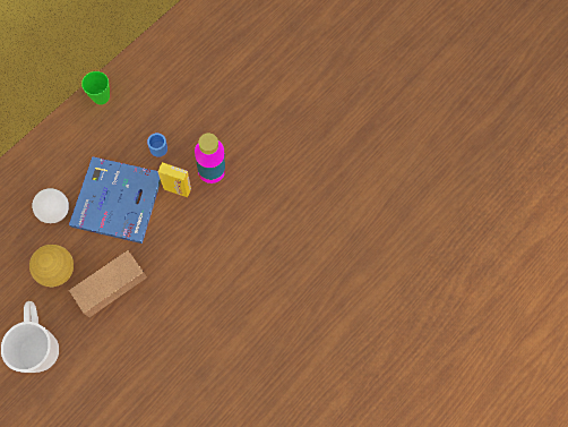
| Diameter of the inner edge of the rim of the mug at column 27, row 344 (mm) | 66 mm |
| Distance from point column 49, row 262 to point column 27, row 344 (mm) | 139 mm |
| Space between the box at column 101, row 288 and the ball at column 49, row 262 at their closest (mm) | 18 mm |
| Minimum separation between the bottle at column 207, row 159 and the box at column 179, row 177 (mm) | 24 mm |
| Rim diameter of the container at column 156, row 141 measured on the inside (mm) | 25 mm |
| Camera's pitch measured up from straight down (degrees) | 20 deg |
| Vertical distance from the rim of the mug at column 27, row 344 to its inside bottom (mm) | 59 mm |
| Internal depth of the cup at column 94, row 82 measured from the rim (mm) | 45 mm |
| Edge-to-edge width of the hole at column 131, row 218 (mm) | 23 mm |
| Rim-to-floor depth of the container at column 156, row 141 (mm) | 24 mm |
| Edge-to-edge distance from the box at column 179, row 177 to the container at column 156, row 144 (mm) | 46 mm |
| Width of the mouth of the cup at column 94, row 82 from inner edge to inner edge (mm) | 44 mm |
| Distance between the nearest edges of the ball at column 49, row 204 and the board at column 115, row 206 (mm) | 9 mm |
